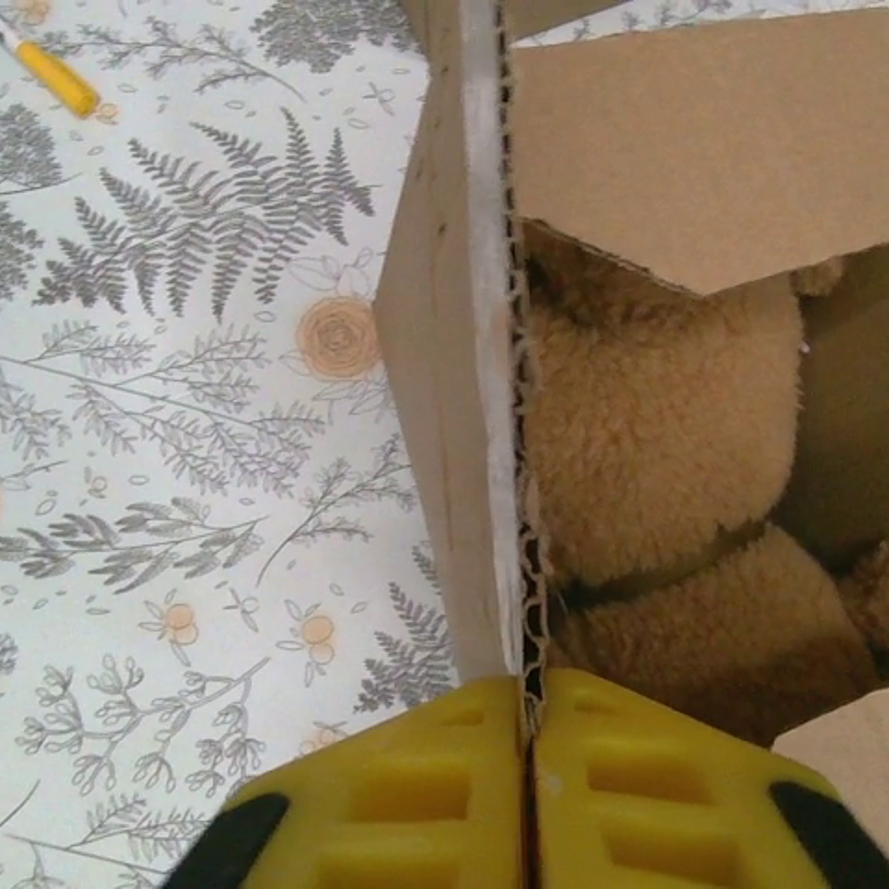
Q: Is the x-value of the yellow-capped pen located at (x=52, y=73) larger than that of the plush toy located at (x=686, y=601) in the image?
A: no
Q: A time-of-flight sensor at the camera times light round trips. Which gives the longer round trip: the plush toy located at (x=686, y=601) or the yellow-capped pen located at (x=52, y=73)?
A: the yellow-capped pen
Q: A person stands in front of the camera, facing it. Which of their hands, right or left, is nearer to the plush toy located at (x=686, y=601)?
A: left
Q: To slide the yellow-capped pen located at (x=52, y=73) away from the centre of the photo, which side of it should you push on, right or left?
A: right
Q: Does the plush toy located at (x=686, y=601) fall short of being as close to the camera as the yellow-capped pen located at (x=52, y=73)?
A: no
